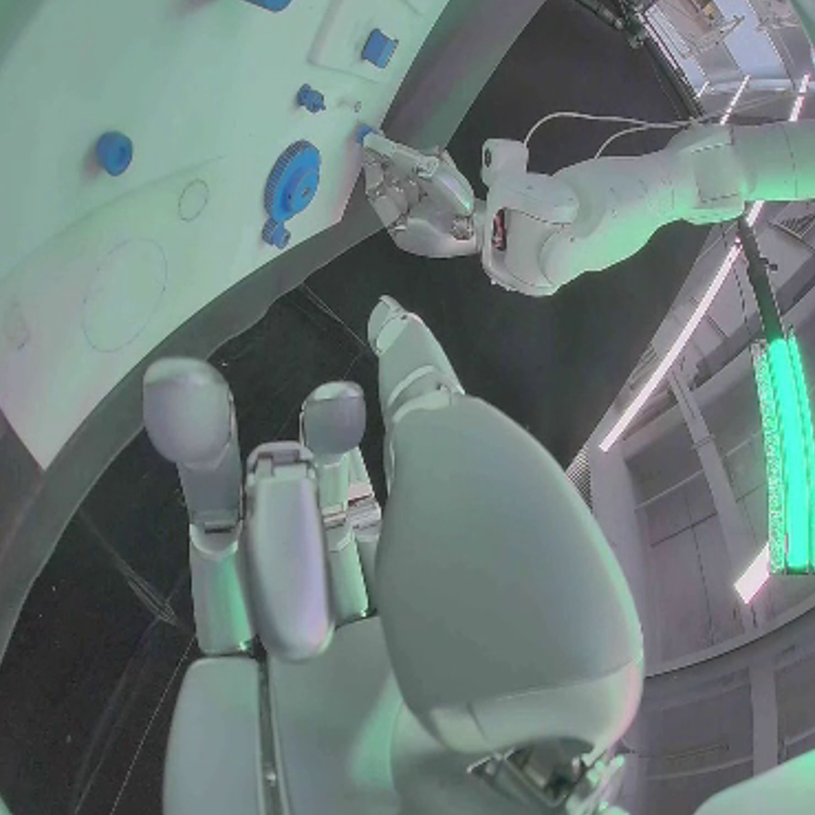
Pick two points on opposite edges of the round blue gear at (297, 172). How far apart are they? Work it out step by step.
True size ≈ 5.8 cm
Edges: (275, 218), (312, 145)
Apparent size = sqrt((312 - 275)^2 + (218 - 145)^2) = 82 px
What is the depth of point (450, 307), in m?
1.055
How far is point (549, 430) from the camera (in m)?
1.263
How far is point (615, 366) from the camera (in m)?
1.127
